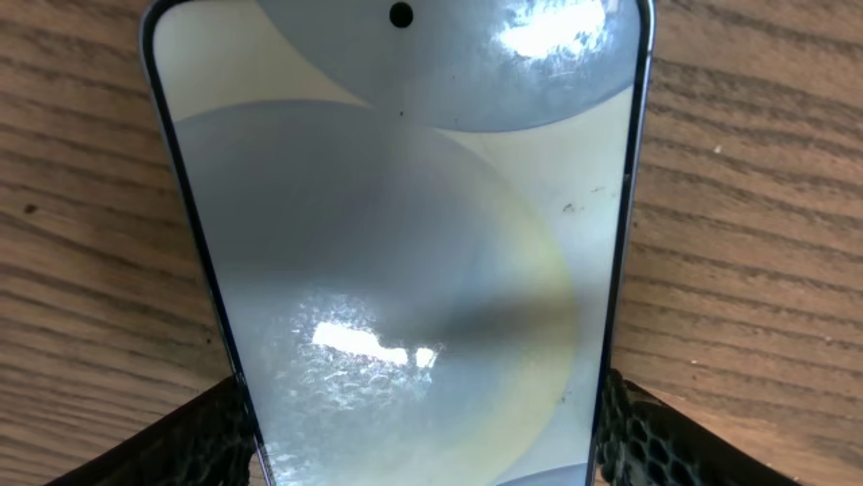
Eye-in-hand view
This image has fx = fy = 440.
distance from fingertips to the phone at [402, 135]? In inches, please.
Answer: Estimated at 2.2 inches.
